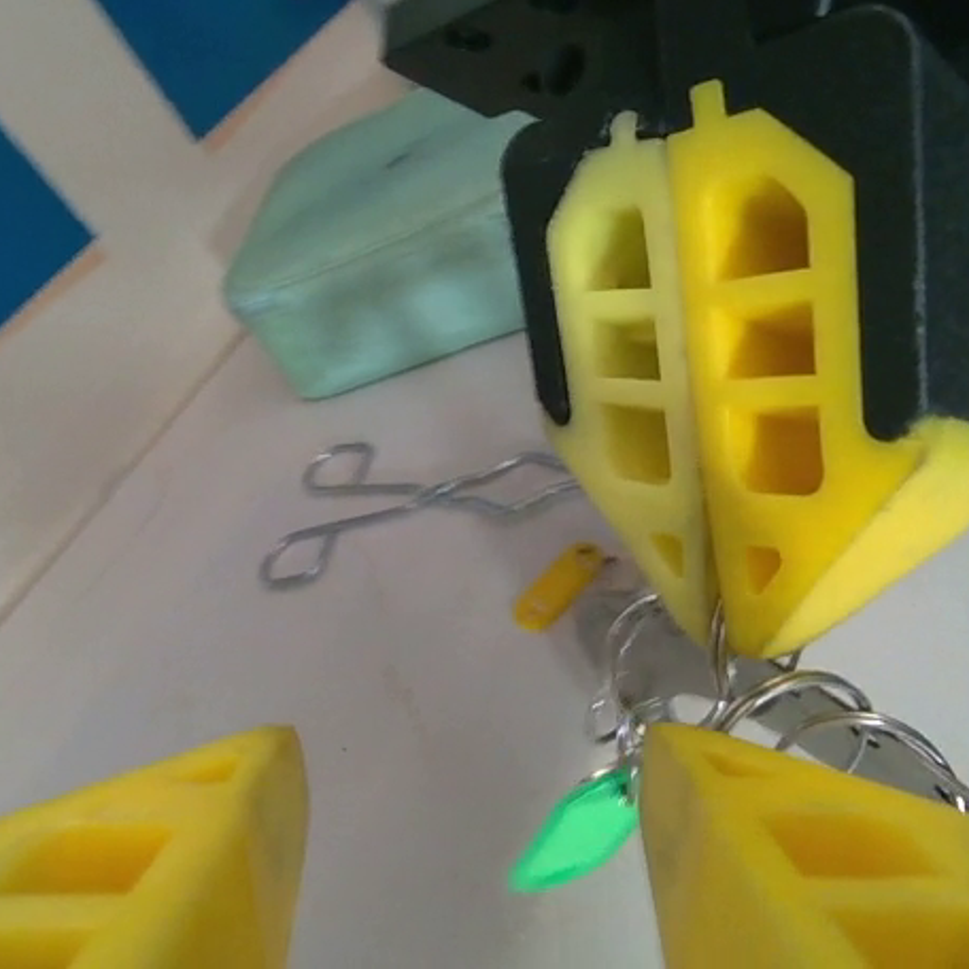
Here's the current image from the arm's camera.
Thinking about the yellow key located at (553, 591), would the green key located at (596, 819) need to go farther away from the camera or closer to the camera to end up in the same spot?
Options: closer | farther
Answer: farther
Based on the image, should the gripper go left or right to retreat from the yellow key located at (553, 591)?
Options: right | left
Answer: left
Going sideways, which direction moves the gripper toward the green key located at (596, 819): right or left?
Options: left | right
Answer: right
